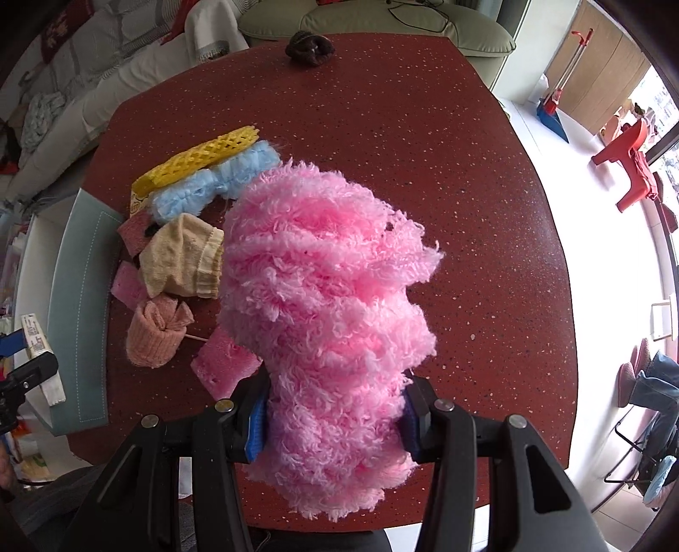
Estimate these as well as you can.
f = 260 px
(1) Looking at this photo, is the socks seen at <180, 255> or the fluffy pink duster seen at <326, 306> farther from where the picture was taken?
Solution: socks
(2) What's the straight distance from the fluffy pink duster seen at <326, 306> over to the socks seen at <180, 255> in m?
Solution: 0.172
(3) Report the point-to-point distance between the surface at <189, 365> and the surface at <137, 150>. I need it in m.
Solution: 0.369
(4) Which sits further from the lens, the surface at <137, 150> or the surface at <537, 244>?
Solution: surface at <137, 150>
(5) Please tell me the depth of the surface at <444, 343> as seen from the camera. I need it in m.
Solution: 0.225
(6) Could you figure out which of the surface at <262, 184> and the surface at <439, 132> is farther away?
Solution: surface at <439, 132>
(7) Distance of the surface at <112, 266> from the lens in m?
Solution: 0.231
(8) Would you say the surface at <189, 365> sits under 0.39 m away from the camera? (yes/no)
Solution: Yes
